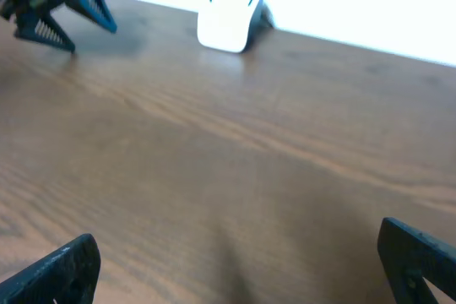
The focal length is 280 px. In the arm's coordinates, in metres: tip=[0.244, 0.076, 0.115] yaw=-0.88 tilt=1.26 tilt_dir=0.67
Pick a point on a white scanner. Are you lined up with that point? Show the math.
White scanner: at (229, 17)
Spot straight below the gripper: below the image
Gap right in the image ≈ 0.000 m
Gap up in the image ≈ 0.411 m
Image right, in the arm's axes = (cos(yaw), sin(yaw)) = (cos(-0.88), sin(-0.88)) = (0.637, -0.771)
Image up, in the arm's axes = (-sin(yaw), cos(yaw)) = (0.771, 0.637)
Move = gap right * image right + gap up * image up = 0.000 * (0.637, -0.771) + 0.411 * (0.771, 0.637) = (0.317, 0.262) m
Target = tip + move = (0.244, 0.076) + (0.317, 0.262) = (0.561, 0.338) m
Distance to move = sqrt(0.317^2 + 0.262^2) = 0.411 m
Lined up (within 0.02 m)? 0.411 >= 0.02, so no
